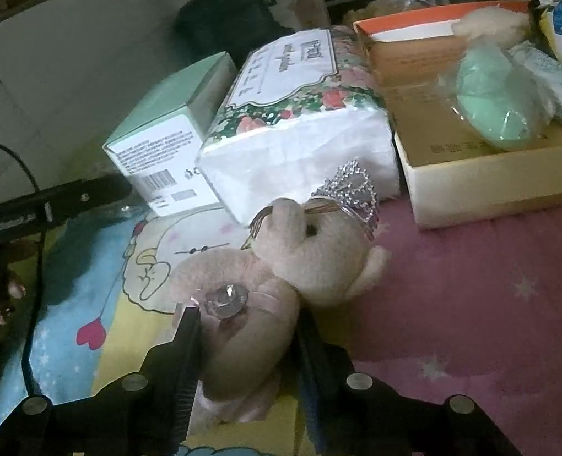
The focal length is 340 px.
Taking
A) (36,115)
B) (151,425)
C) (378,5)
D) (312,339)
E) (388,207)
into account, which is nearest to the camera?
(151,425)

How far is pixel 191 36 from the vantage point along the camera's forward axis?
0.813 metres

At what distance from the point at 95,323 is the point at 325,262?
146 mm

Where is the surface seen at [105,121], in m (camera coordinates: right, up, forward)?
(-0.310, 0.192, 0.526)

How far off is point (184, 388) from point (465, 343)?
9.2cm

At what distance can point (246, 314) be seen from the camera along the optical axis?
0.107 m

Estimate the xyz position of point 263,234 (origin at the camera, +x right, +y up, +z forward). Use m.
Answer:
(-0.006, -0.002, 0.120)

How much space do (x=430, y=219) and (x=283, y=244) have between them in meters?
0.063

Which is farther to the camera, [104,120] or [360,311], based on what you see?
[104,120]

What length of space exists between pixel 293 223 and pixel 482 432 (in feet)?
0.281

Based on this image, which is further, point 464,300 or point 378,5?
point 378,5

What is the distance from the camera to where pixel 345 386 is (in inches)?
2.97

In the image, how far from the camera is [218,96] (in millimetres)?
183

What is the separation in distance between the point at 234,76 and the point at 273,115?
0.306 feet

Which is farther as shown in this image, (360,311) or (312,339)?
(360,311)

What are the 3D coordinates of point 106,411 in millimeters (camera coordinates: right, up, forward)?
(-39, -42, 61)

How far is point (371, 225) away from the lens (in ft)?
0.400

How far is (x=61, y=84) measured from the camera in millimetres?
430

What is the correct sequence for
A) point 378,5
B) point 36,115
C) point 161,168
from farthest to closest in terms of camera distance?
point 378,5, point 36,115, point 161,168

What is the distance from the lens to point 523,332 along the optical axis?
0.093 m

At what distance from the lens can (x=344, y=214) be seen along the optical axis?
0.118 meters

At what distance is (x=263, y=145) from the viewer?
0.449ft

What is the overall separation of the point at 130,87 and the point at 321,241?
65.8cm
